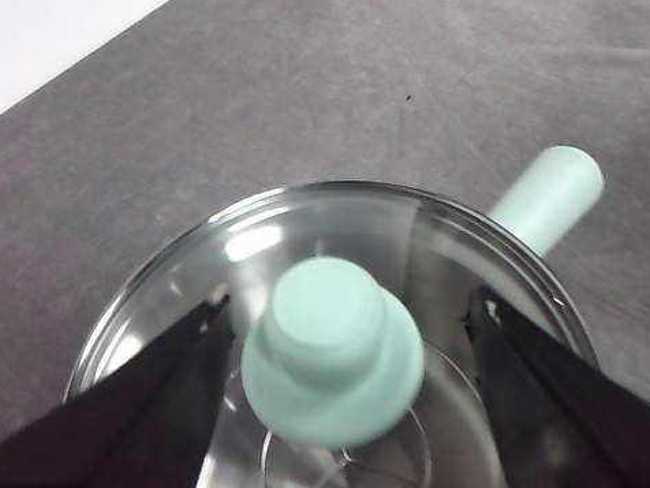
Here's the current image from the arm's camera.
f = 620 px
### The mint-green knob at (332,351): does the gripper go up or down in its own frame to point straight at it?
Go down.

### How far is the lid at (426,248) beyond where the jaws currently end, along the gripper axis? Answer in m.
Estimated 0.104 m.

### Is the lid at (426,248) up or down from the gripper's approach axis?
Move the gripper down.

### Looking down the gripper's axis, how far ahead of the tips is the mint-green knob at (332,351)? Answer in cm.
Around 1.9 cm forward.

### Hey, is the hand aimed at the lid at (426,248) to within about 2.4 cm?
No.

